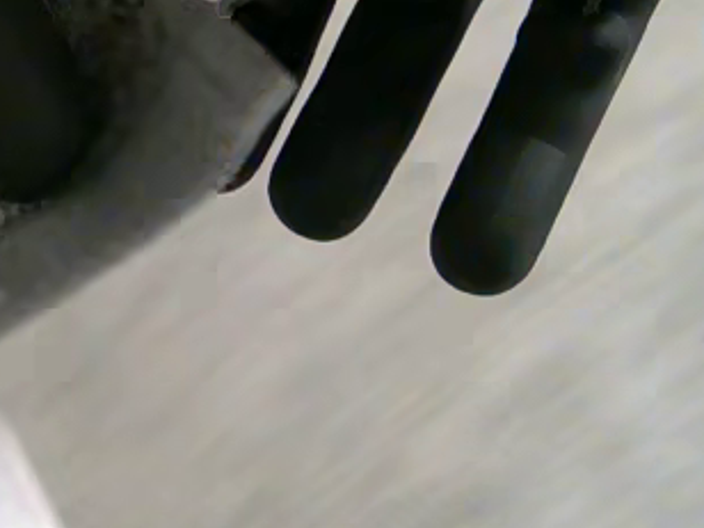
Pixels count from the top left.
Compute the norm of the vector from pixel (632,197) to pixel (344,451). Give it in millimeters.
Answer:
around 247 mm
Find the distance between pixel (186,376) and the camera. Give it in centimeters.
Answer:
around 52.9 cm
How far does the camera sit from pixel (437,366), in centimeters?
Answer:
around 57.6 cm
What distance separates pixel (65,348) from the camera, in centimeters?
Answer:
around 50.8 cm
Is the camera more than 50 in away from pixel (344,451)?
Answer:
no
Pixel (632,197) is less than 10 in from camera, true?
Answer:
no
